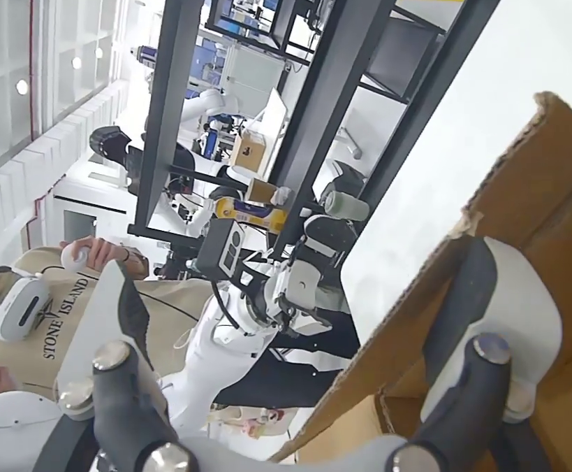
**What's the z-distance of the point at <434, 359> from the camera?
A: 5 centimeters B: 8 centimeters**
B: 8 centimeters

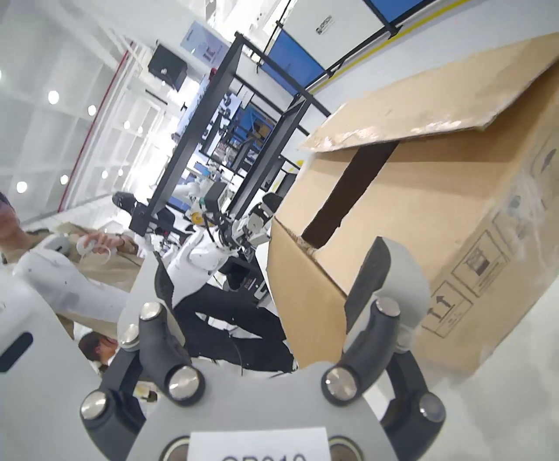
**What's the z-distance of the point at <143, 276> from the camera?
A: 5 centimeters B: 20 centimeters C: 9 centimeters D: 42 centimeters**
C: 9 centimeters

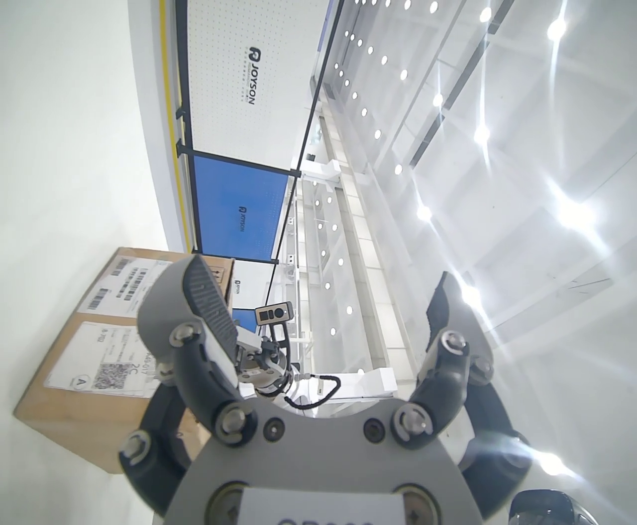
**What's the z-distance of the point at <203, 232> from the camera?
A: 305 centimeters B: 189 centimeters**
A: 305 centimeters

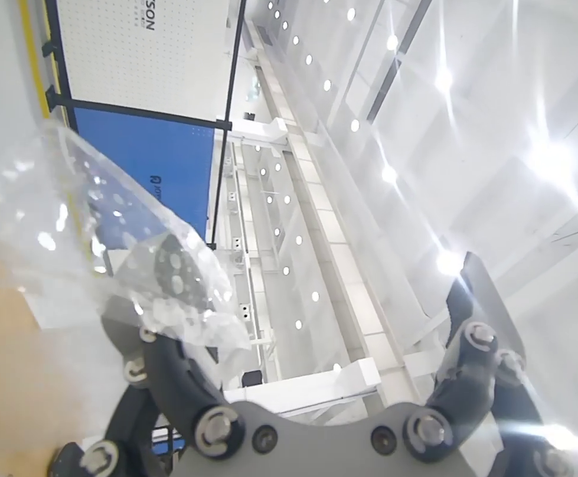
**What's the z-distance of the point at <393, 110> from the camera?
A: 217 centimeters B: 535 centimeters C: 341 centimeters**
B: 535 centimeters

